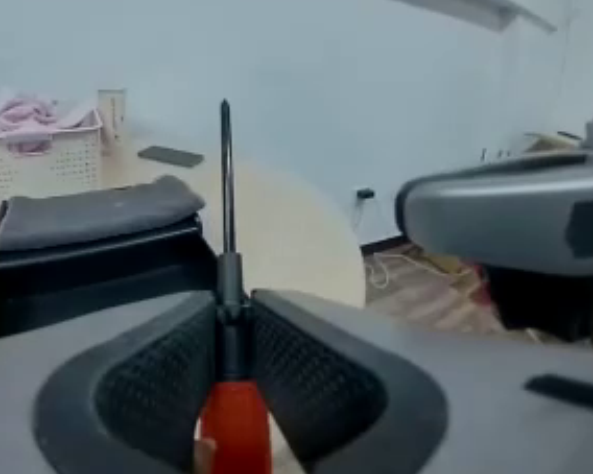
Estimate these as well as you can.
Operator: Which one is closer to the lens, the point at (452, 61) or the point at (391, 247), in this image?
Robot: The point at (452, 61) is in front.
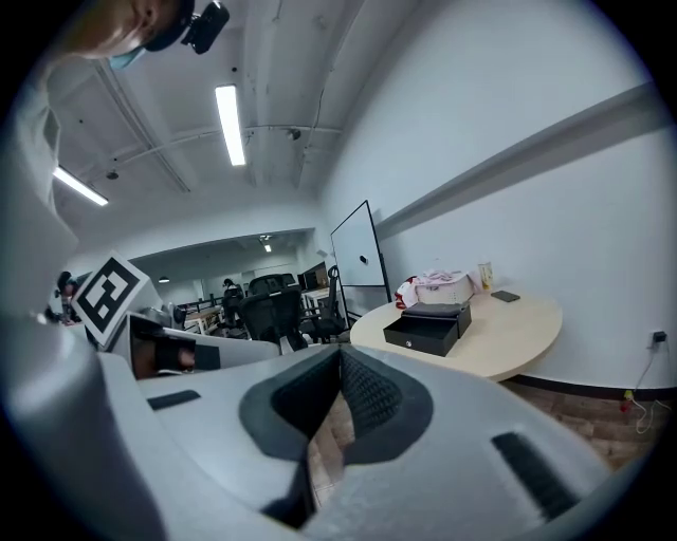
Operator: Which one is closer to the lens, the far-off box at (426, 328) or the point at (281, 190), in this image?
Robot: The far-off box at (426, 328) is in front.
